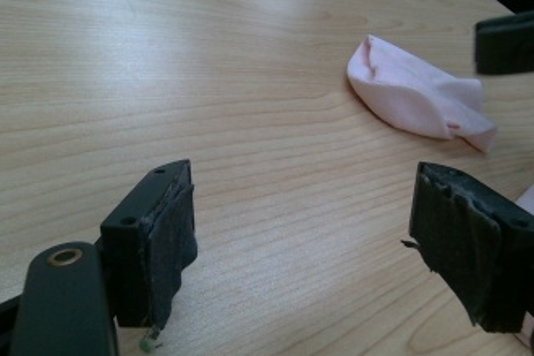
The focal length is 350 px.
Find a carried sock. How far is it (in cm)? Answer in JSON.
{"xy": [413, 91], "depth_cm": 20.4}
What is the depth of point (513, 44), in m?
0.170
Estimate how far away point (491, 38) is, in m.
0.172
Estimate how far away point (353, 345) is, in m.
0.112
